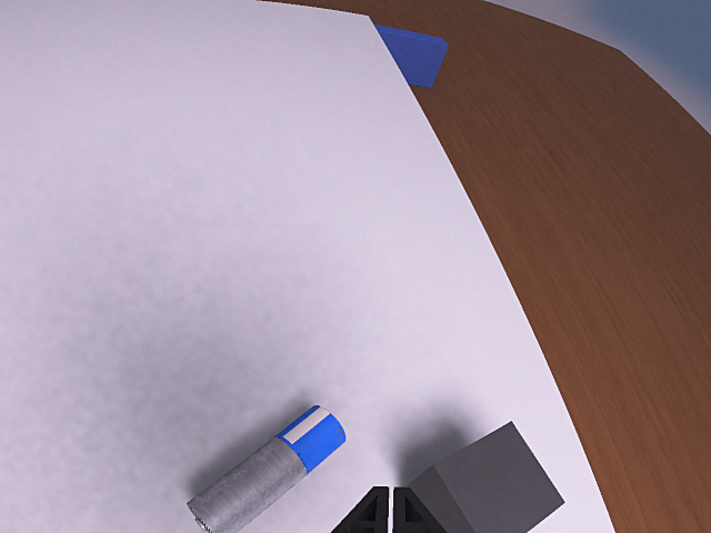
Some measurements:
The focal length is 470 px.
To aim the arm at the point at (56, 288), jog it 18 cm to the left and 4 cm up.
When the battery and the point at (54, 406) are compared by distance to the fingertips, the closer is the battery.
Distance from the claw tips to the cube is estimated at 9 cm.
